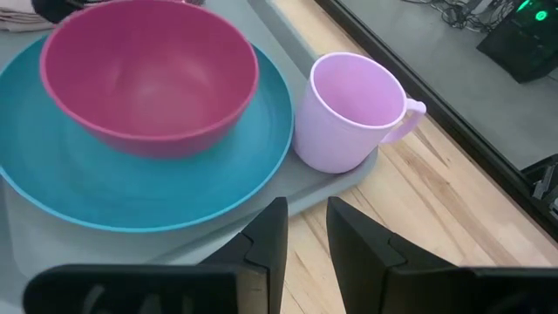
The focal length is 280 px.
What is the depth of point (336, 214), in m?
0.089
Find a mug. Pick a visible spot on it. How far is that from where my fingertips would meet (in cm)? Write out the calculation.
Where the fingertips would meet: pixel (307, 207), depth ~ 10.9 cm
Mug: pixel (353, 108), depth ~ 29.0 cm
Ahead = object depth - fingertip depth = 29.0 - 10.9 = 18.1 cm
Right of the fingertips ~ 6.5 cm
Down from the fingertips ~ -7.0 cm
Total distance = sqrt(ahead**2 + right**2 + down**2) = sqrt(18.1**2 + 6.5**2 + (-7.0)**2) = 20.5 cm
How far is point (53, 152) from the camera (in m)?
0.236
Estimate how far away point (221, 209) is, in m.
0.222
